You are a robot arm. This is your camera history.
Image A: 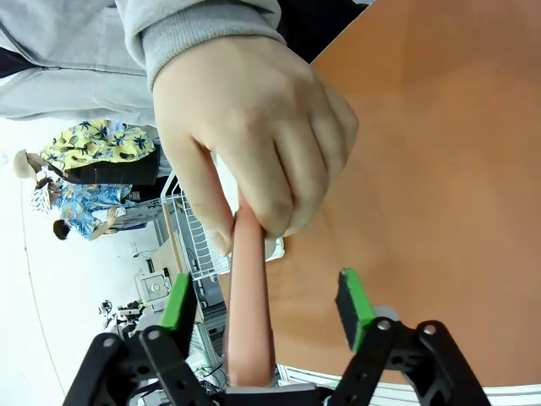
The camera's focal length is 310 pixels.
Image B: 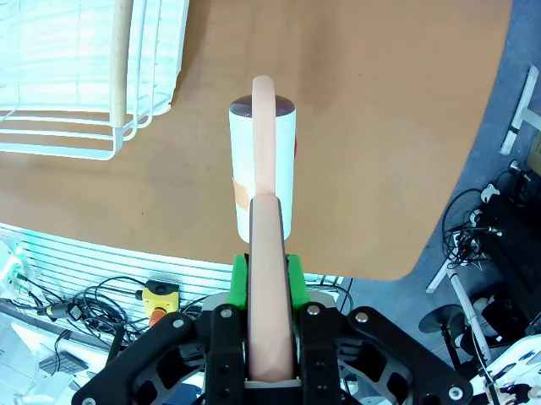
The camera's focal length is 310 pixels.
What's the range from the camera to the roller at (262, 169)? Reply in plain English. About 169 millimeters.
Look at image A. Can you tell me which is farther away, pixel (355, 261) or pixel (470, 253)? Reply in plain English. Pixel (355, 261) is further.
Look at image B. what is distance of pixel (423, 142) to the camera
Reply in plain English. I'd say 377 millimeters.
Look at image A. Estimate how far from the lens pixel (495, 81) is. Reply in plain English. Approximately 270 millimeters.
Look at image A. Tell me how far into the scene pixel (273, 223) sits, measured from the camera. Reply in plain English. Pixel (273, 223) sits about 186 millimeters away.
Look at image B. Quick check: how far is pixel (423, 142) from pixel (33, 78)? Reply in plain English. About 562 millimeters, straight-line.
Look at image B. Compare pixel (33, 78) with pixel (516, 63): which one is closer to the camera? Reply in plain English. Pretty sure it's pixel (33, 78).
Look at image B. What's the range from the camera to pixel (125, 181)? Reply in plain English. Roughly 415 millimeters.
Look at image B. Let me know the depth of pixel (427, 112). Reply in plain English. Somewhere near 353 millimeters.
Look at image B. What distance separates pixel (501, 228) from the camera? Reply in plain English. Estimated at 1182 millimeters.
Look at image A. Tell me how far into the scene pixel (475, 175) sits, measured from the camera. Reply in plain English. Roughly 318 millimeters from the viewpoint.
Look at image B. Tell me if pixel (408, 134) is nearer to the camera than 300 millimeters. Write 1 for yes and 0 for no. 0
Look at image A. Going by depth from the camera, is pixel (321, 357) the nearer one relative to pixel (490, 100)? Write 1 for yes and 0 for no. 0
